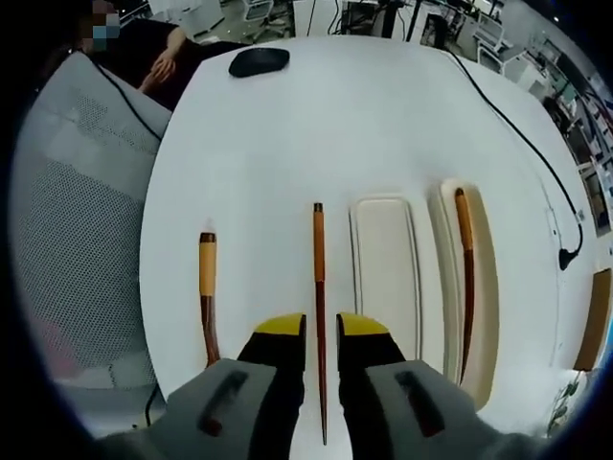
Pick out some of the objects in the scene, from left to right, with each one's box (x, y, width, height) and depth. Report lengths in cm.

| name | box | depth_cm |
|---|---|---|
| brown wooden chopstick | [199, 233, 21, 134] | 15.9 |
| black computer mouse | [229, 48, 61, 30] | 22.5 |
| brown wooden chopstick | [313, 203, 14, 242] | 16.5 |
| brown wooden chopstick | [455, 189, 19, 190] | 15.3 |

